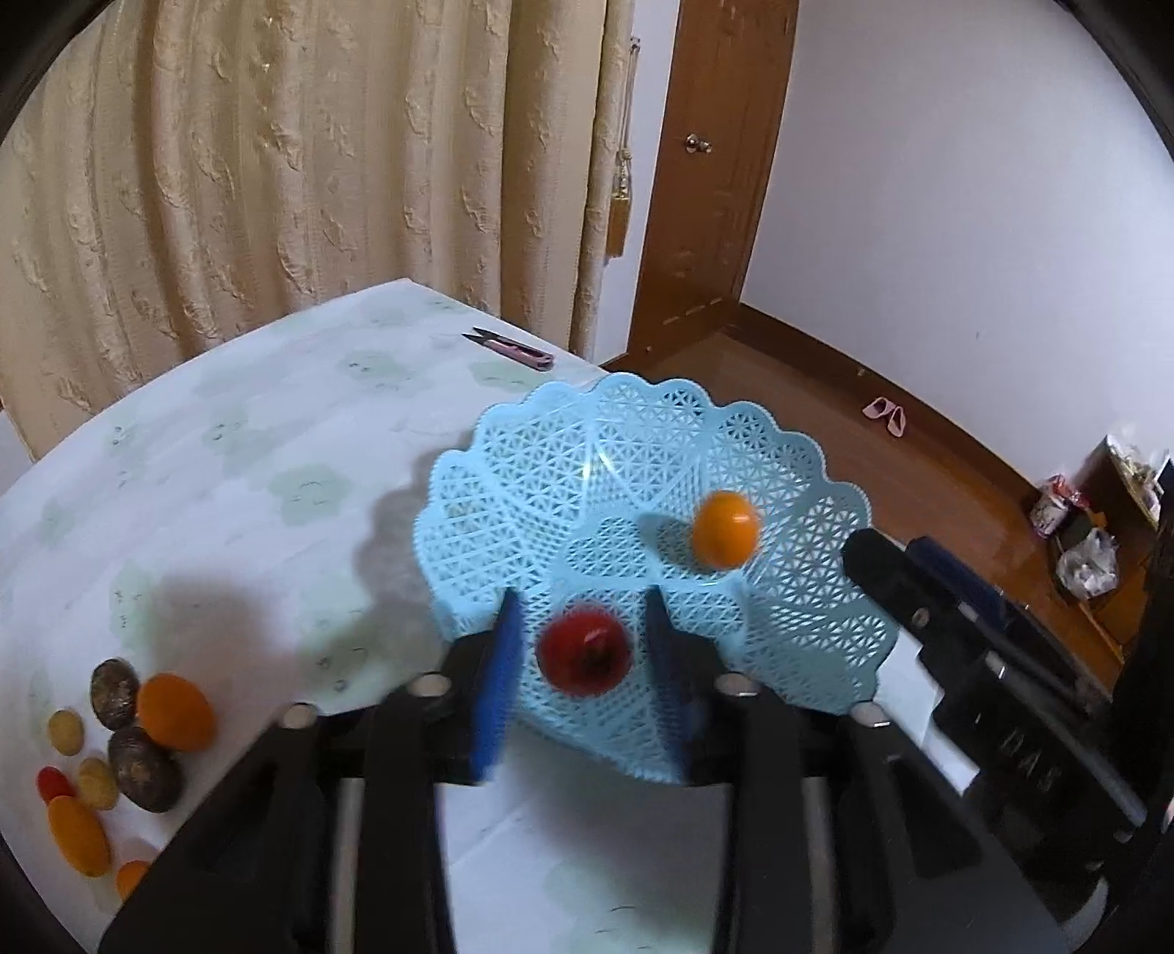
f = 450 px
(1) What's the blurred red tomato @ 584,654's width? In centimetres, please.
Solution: 2.5 cm or so.
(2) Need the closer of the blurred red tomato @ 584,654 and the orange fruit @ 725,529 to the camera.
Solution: That's the blurred red tomato.
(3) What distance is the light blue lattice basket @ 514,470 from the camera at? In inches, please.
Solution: It's 9.1 in away.
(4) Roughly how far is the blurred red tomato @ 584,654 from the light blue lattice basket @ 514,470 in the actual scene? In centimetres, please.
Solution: About 13.3 cm.
